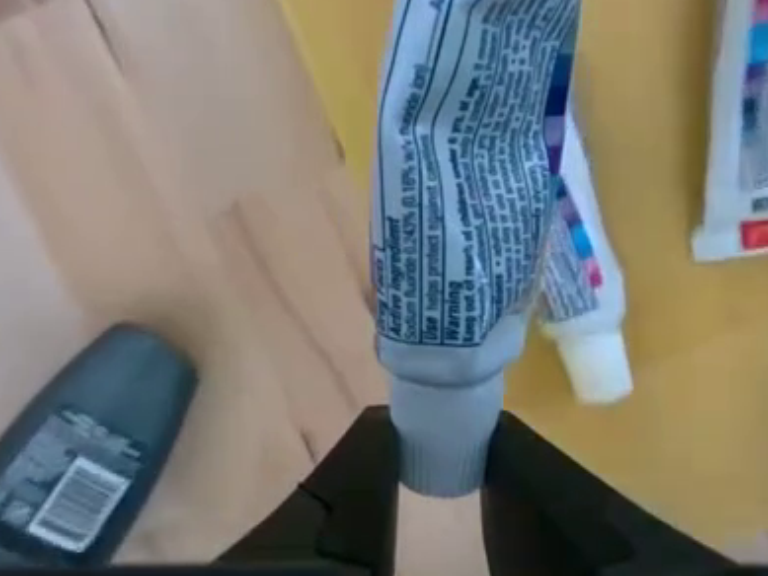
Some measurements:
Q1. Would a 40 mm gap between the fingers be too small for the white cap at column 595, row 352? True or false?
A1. False.

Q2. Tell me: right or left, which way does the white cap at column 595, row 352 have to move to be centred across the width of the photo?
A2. Left.

